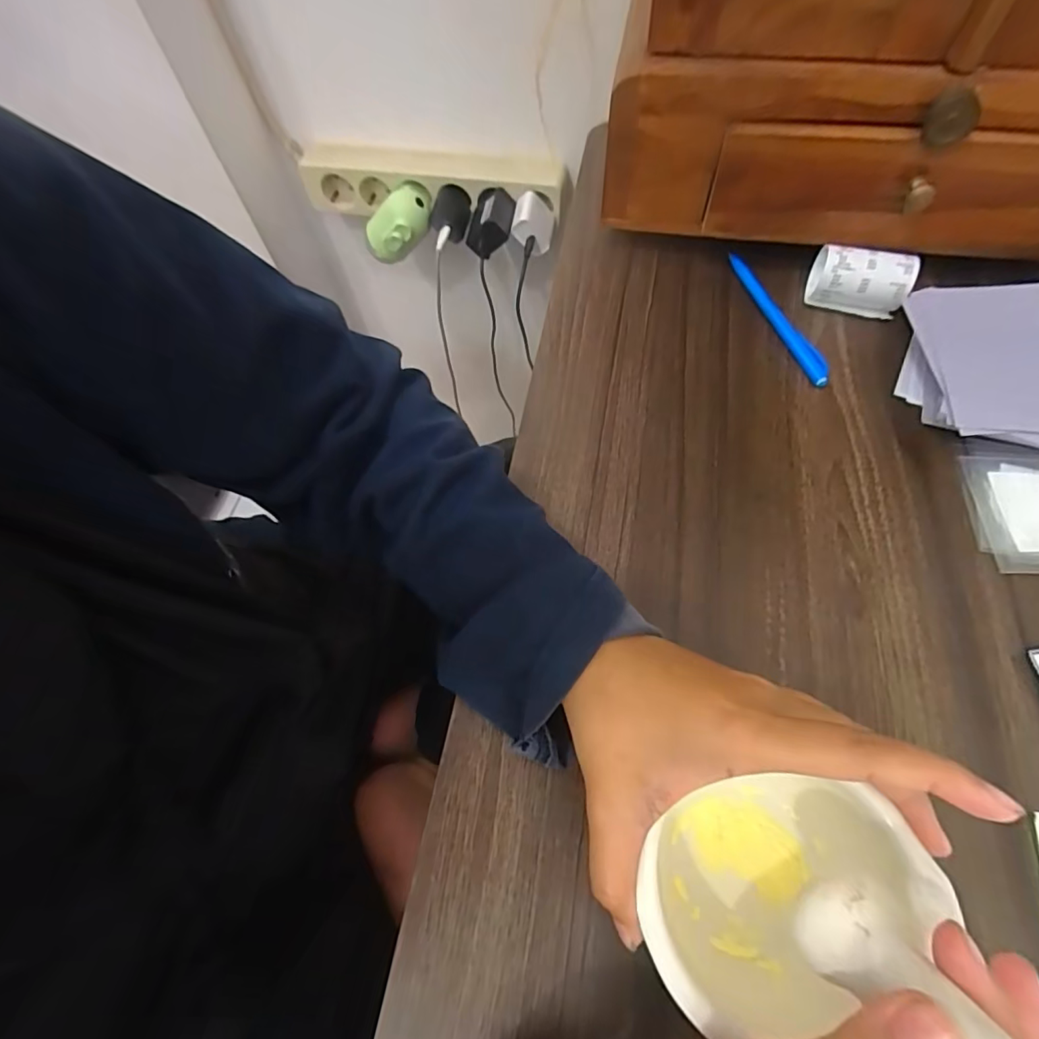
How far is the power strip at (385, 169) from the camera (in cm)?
57.8
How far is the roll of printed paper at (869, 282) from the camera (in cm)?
36.0
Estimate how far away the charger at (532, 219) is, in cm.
54.8
